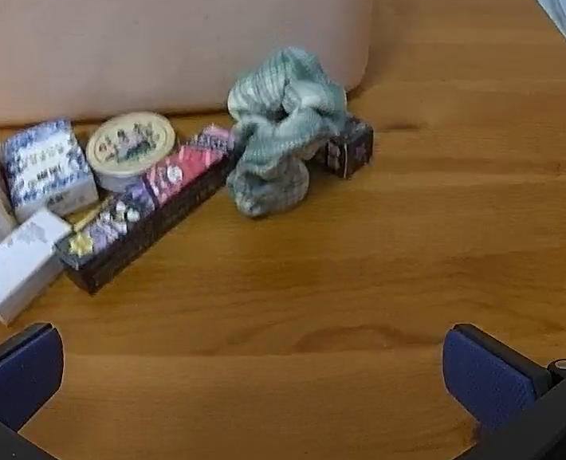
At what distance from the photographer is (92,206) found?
1.053 feet

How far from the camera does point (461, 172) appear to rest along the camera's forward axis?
33.1 cm

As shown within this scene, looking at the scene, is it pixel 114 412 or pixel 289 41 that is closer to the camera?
pixel 114 412

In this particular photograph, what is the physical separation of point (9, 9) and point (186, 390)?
0.731ft

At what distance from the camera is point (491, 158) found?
13.28 inches

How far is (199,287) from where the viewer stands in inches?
11.25

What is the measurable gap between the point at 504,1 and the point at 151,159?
0.344 m

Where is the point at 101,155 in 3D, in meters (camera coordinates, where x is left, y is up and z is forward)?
(0.101, 0.041, 0.321)

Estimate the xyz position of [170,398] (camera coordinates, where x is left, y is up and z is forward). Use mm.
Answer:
(48, -73, 247)

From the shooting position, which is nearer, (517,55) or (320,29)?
(320,29)

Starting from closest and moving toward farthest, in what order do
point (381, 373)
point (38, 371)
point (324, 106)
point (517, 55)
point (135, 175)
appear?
1. point (38, 371)
2. point (381, 373)
3. point (324, 106)
4. point (135, 175)
5. point (517, 55)

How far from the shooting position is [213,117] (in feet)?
1.213

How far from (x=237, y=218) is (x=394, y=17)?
0.238 metres

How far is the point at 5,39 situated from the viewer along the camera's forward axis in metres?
0.306

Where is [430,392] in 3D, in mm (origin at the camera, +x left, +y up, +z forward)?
(-63, -70, 244)

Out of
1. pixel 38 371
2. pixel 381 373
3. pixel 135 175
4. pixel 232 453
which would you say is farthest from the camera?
pixel 135 175

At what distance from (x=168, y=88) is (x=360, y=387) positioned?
8.13 inches

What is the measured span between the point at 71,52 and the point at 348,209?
180mm

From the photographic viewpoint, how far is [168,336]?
26.8cm

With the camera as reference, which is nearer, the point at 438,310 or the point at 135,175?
the point at 438,310

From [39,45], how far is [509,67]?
317mm

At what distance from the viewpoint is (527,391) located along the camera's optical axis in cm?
9.7

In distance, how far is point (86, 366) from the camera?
258mm
